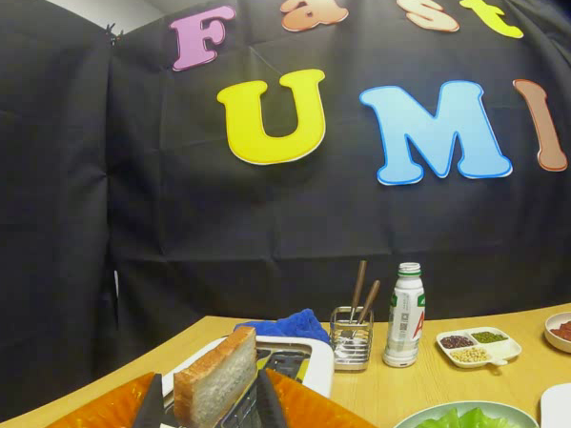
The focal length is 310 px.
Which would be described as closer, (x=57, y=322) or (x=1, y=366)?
(x=1, y=366)

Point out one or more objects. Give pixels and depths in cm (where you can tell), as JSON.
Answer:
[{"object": "white bottle", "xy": [405, 315], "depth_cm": 46.1}, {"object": "pale wooden worktop", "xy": [405, 387], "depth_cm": 39.5}, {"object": "white dish", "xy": [569, 406]}, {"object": "divided dish", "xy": [477, 345]}, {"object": "blue cloth", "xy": [295, 325], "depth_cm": 54.1}]

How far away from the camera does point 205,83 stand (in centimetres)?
86.8

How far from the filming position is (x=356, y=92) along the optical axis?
0.750 m

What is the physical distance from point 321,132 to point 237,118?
0.236 m

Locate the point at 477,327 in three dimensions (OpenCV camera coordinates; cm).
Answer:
(46.4, 26.8, 57.9)

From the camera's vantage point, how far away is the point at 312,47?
79.4cm

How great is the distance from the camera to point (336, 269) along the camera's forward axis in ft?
2.399

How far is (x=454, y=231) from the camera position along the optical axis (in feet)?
2.178

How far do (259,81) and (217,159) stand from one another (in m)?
0.293

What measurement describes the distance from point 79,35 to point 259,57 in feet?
2.255

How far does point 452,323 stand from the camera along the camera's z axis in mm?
634

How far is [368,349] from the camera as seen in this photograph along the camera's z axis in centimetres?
47.8

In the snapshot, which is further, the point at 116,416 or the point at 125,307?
the point at 125,307

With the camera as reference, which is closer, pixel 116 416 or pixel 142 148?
pixel 116 416

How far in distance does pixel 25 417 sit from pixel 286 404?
18.14 inches

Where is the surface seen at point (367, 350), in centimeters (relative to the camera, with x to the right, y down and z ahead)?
(15.3, 25.7, 47.7)

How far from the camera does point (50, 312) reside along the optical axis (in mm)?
650
